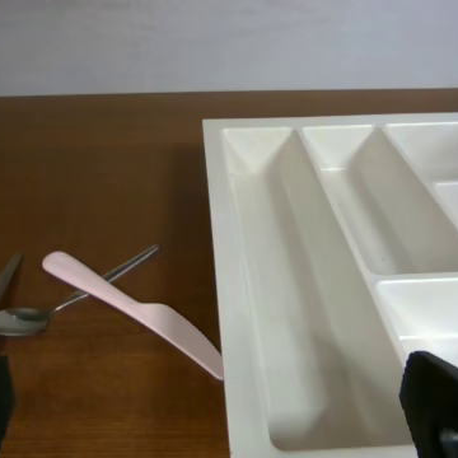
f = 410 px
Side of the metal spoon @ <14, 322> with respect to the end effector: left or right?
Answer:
Left
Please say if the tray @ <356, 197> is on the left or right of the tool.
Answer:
Right
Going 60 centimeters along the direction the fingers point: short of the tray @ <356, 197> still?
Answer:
No
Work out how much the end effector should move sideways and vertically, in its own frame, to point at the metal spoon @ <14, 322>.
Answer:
13.2 centimeters left and 10.7 centimeters down
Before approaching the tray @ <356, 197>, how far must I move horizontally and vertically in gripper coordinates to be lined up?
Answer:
14.2 centimeters right and 7.6 centimeters down
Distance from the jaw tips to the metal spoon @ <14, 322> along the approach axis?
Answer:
15.1 centimeters
